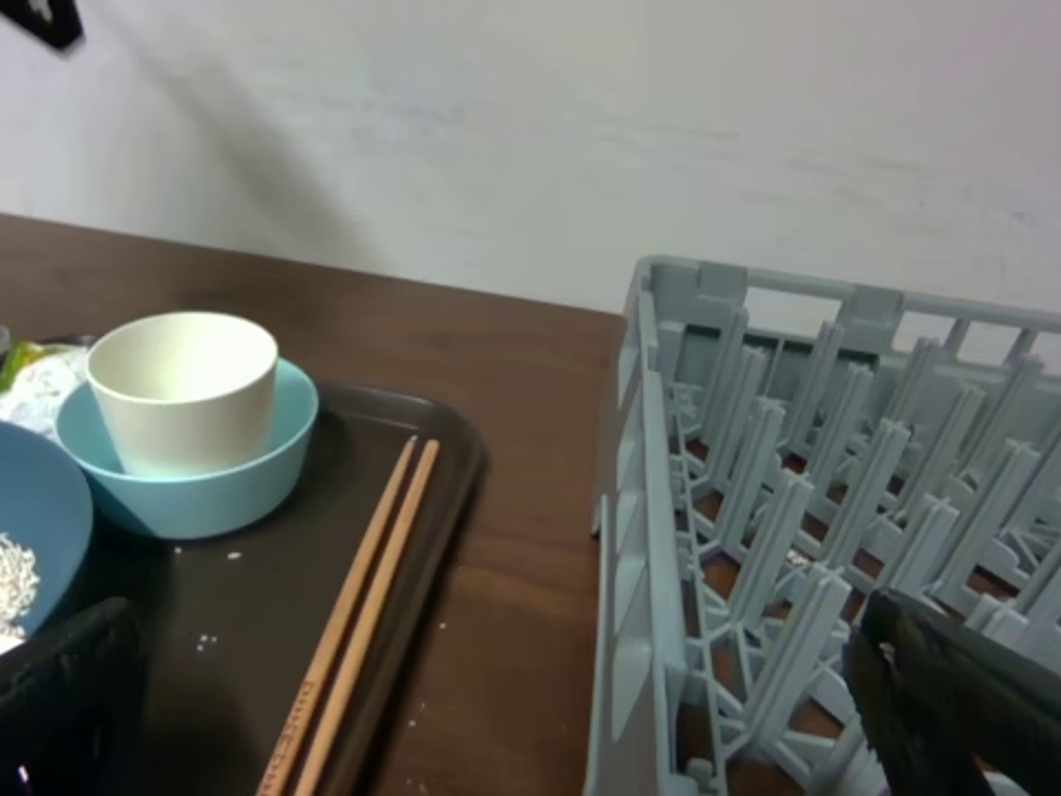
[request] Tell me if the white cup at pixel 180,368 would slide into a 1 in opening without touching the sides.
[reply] no
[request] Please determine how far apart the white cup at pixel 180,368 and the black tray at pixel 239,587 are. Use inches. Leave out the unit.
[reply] 4.1
